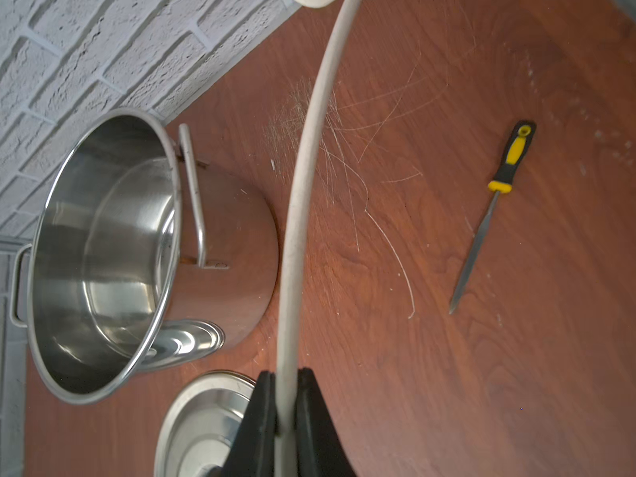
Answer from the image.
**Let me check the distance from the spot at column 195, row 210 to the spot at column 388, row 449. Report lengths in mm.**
274 mm.

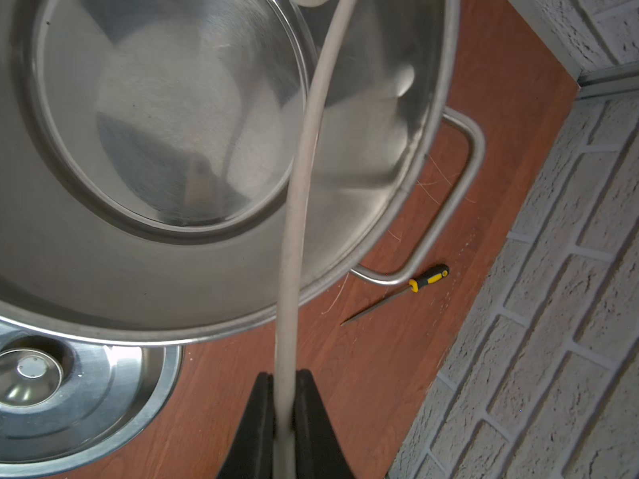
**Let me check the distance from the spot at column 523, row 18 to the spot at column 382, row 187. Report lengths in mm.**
412 mm.

